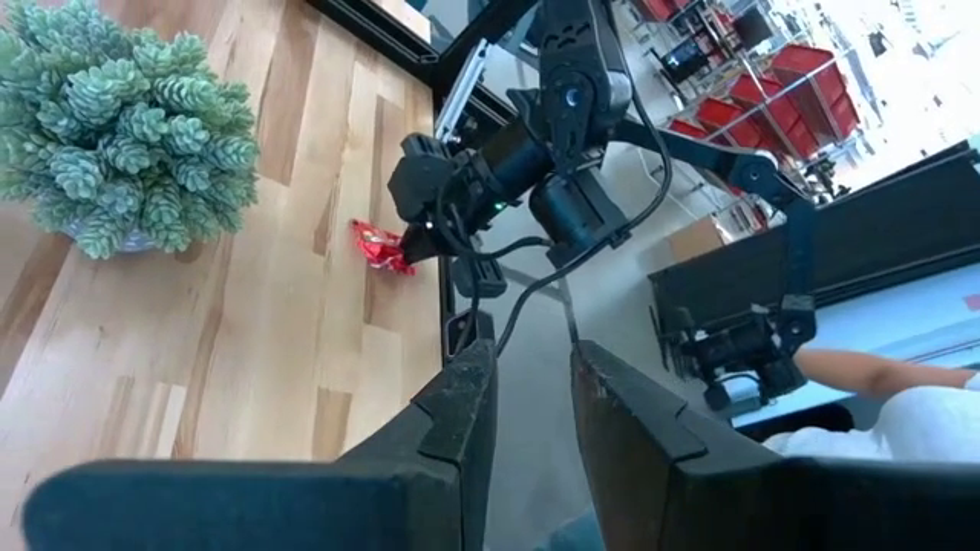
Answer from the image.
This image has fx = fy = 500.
The plant is fixed in place; which horizontal direction should the red packet be shifted to reach it?
left
As seen in the frame, should the plant be carried up or down to reach the red packet?
down
If the gripper picked up the red packet, would it bring it closer to the camera or farther from the camera to place it at the plant?
closer
